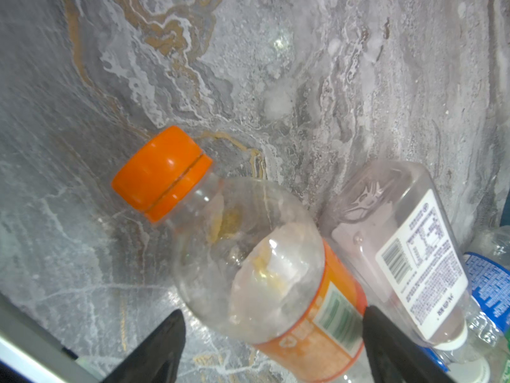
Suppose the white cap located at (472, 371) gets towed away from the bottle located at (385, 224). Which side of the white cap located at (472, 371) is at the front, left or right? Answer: right
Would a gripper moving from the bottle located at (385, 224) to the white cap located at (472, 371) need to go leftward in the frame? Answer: no
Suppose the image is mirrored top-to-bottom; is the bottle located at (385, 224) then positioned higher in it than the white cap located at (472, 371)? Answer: no
